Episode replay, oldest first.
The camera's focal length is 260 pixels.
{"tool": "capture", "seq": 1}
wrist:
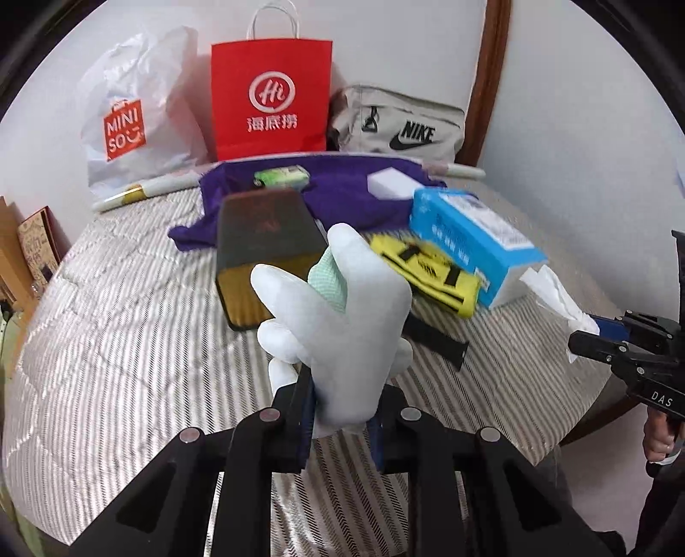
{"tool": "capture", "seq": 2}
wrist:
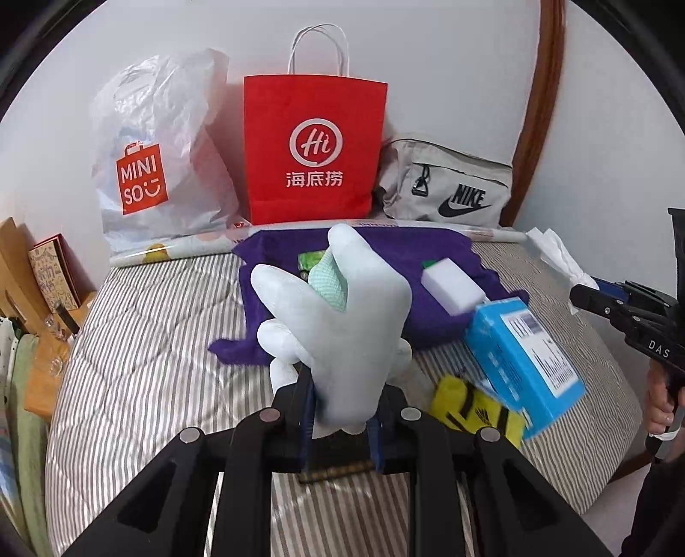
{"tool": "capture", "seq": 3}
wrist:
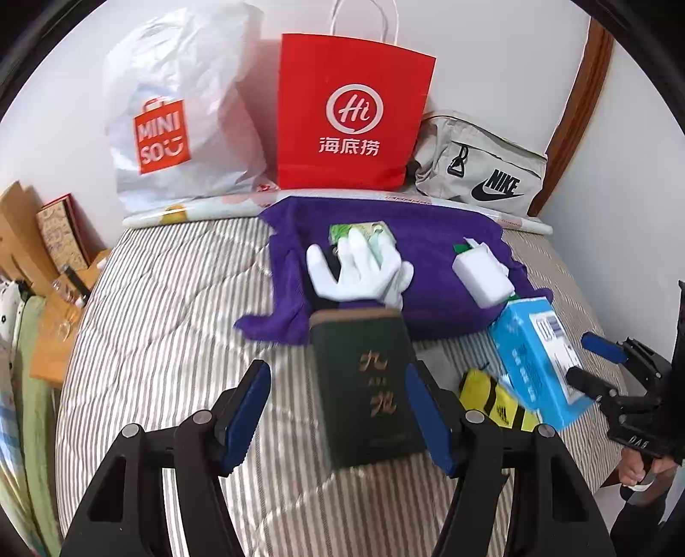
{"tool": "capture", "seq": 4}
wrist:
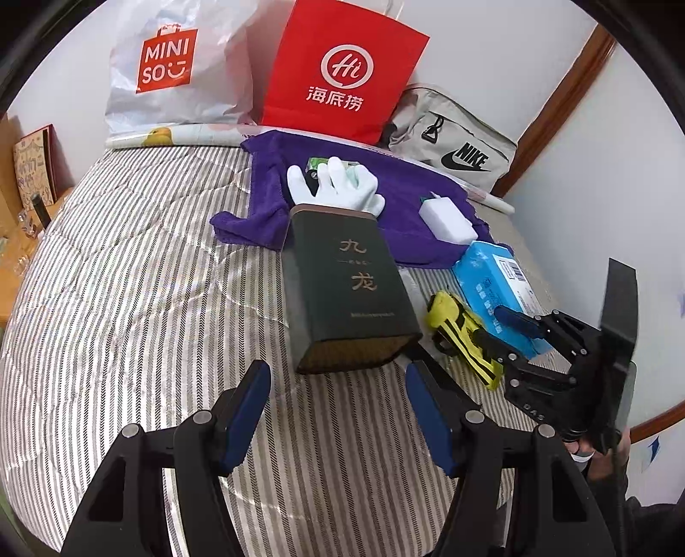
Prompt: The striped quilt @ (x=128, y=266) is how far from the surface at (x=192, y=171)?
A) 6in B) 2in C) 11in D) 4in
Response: A

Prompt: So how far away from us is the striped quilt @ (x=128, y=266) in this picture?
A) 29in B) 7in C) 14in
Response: B

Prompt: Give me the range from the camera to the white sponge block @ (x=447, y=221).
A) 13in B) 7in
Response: A

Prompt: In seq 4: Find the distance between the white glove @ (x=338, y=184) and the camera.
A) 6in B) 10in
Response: B

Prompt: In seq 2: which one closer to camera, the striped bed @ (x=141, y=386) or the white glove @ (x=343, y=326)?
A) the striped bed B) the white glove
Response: B

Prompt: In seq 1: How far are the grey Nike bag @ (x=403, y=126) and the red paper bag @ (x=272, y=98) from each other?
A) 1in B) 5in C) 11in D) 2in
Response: C

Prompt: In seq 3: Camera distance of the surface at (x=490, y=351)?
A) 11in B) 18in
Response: A

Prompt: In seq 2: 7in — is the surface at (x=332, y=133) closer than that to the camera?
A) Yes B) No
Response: B

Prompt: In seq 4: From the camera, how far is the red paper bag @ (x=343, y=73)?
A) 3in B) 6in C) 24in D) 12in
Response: D

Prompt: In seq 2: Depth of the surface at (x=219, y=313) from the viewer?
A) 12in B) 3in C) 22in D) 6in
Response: A

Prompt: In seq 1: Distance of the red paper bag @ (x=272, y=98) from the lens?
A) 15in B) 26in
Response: A

